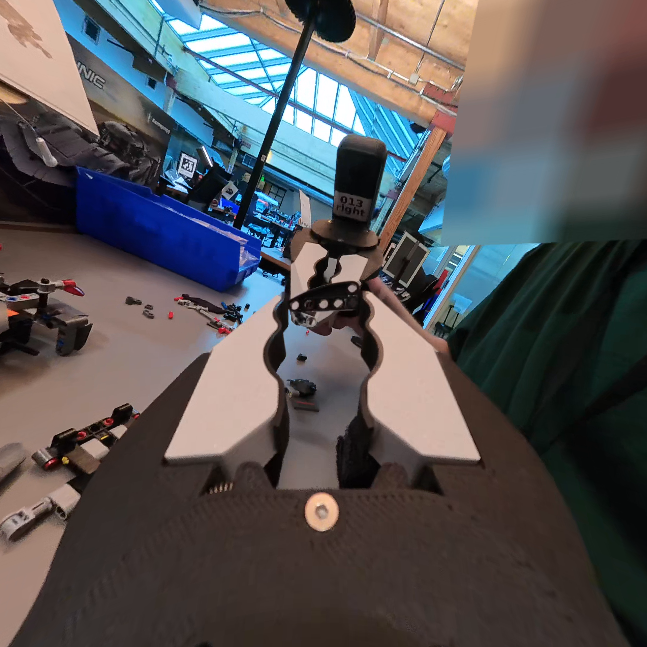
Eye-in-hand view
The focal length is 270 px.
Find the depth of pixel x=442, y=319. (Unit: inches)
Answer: 174.5 inches.
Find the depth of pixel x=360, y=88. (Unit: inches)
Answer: 146.1 inches.
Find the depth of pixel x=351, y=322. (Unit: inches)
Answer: 12.7 inches.
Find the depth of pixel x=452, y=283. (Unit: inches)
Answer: 162.6 inches.
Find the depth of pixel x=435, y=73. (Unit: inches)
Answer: 136.8 inches.
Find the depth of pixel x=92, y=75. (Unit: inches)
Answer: 16.0 inches.
